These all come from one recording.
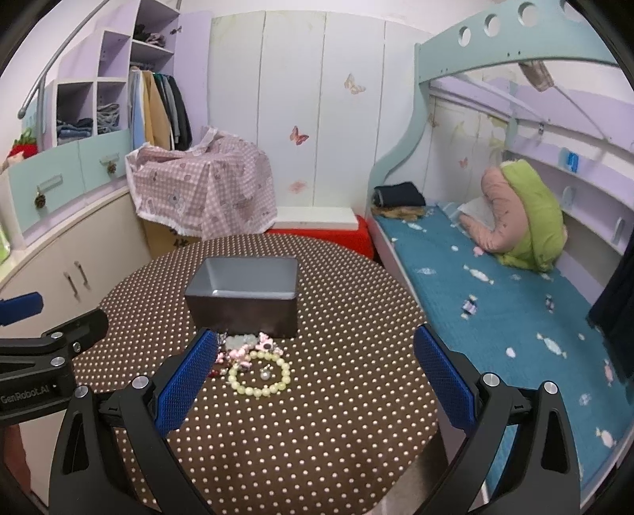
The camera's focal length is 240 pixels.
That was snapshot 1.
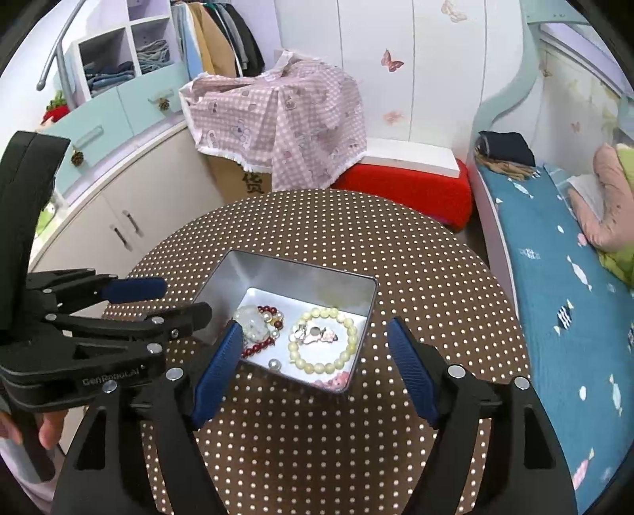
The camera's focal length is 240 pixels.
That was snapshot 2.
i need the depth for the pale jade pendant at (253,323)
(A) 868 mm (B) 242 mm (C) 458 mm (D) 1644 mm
(B) 242 mm

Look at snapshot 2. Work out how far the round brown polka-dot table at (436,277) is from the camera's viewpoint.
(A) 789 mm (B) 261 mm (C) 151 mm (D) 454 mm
(B) 261 mm

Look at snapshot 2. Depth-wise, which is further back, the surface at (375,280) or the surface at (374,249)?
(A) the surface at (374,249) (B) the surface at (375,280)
(A) the surface at (374,249)

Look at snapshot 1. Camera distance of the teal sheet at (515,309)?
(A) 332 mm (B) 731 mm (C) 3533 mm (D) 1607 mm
(B) 731 mm

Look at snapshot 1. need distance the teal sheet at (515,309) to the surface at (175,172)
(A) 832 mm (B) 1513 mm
(B) 1513 mm

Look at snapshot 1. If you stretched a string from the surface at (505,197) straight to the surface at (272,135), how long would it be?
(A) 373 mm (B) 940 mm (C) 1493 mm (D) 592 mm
(C) 1493 mm

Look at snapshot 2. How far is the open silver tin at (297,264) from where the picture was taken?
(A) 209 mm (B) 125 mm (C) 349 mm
(A) 209 mm

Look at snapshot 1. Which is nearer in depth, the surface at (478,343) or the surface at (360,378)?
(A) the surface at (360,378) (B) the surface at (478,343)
(A) the surface at (360,378)

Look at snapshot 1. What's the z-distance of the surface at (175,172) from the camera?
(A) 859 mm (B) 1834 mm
(A) 859 mm

